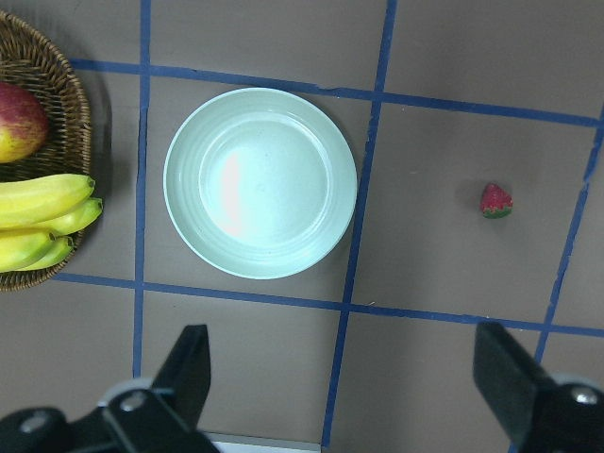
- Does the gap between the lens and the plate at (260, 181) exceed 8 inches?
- yes
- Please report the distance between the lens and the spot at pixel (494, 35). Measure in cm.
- approximately 43.5 centimeters
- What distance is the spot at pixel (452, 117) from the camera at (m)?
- approximately 0.455 meters
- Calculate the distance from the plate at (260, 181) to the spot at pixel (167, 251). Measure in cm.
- approximately 13.2 centimeters
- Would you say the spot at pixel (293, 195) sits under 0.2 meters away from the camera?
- no
